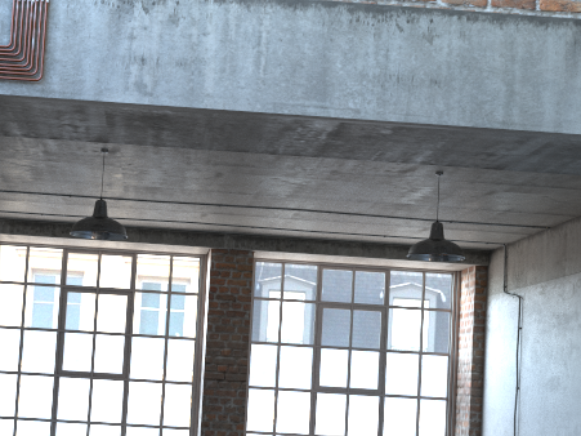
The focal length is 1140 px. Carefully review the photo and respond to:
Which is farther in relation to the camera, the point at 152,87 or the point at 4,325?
the point at 4,325

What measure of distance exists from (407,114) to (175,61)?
4.38ft

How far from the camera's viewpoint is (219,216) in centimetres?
1327

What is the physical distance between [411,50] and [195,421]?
935 centimetres

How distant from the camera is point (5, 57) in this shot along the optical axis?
6303 millimetres

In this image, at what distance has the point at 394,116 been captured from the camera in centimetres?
654

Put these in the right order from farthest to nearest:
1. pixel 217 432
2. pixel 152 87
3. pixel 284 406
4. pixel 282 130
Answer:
pixel 284 406, pixel 217 432, pixel 282 130, pixel 152 87

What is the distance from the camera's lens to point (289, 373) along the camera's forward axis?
1537 centimetres

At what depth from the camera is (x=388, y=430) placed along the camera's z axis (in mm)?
15432

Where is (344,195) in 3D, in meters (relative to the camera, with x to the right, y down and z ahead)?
(0.53, -0.22, 11.58)

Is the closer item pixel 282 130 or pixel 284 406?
pixel 282 130

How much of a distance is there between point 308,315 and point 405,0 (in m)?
9.15

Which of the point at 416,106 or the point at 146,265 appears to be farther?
the point at 146,265

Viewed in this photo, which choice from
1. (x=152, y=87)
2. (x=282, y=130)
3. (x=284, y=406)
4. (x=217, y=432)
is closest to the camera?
(x=152, y=87)

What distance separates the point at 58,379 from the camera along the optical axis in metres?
14.9

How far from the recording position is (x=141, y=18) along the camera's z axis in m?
6.43

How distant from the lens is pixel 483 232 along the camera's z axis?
13.6 metres

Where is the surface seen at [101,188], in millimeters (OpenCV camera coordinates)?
(-1974, -305, 11841)

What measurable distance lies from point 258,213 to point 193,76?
6574 mm

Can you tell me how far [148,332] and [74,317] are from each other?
1022 mm

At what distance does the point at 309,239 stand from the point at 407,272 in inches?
68.5

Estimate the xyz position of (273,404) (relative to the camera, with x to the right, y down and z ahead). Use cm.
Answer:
(-22, 250, 1529)

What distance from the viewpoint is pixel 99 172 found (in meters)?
10.9
